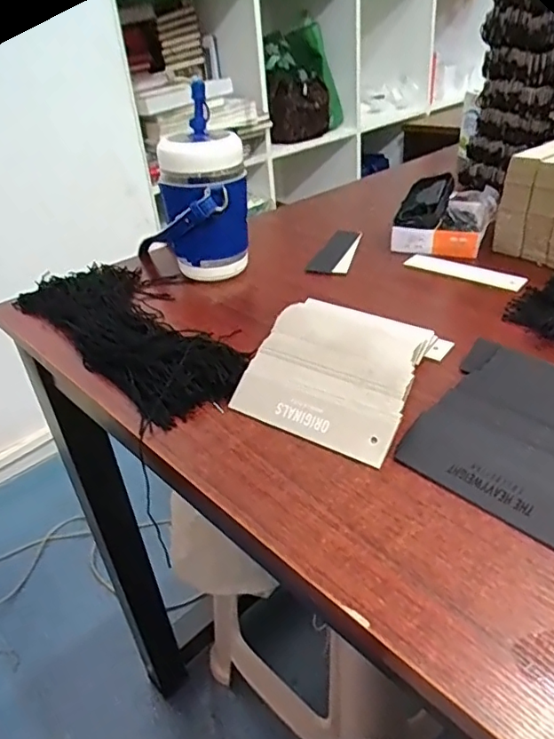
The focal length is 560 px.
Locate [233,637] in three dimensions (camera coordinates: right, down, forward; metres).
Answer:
(-0.070, 0.435, 0.904)

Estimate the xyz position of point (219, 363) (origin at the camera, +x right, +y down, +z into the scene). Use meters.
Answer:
(-0.045, -0.005, 0.437)

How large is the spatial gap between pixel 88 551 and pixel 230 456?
1.01 meters

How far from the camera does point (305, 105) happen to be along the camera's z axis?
6.260ft

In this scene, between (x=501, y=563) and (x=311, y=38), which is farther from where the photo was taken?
(x=311, y=38)

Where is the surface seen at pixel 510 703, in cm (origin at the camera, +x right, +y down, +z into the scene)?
(9.9, 14.1, 23.6)

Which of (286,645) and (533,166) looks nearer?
(533,166)

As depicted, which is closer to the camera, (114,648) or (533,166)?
(533,166)

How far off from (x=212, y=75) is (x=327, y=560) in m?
1.88

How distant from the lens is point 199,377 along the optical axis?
43.4cm

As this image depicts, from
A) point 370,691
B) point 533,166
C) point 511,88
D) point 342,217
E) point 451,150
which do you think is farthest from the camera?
point 451,150

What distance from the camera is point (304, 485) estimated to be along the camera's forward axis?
351mm

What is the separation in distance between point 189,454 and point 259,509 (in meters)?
0.07

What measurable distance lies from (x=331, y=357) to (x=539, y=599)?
22.0cm

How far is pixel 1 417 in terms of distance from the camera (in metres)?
1.34

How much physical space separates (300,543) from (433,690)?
0.10 metres

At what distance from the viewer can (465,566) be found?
0.962 feet

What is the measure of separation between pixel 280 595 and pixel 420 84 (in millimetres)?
2263

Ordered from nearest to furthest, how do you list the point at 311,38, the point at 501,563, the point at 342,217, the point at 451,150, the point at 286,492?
the point at 501,563 < the point at 286,492 < the point at 342,217 < the point at 451,150 < the point at 311,38

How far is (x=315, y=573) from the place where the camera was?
0.963 ft

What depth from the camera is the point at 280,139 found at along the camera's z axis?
1.85 m

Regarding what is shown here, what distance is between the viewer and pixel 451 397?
0.39 metres

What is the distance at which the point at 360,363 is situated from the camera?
42.2 cm
